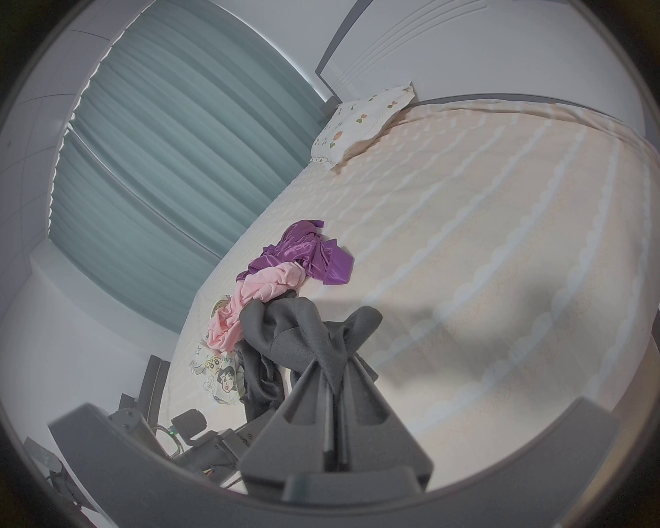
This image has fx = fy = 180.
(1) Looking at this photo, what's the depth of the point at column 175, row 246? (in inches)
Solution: The camera is 57.3 inches from the point at column 175, row 246.
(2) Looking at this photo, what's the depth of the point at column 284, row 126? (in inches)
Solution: The camera is 47.6 inches from the point at column 284, row 126.
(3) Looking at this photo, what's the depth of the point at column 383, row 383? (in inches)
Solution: The camera is 6.2 inches from the point at column 383, row 383.
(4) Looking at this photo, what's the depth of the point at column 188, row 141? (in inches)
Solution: The camera is 40.1 inches from the point at column 188, row 141.
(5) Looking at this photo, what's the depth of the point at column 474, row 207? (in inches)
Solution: The camera is 7.5 inches from the point at column 474, row 207.
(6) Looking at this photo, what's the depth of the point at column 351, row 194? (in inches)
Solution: The camera is 16.8 inches from the point at column 351, row 194.
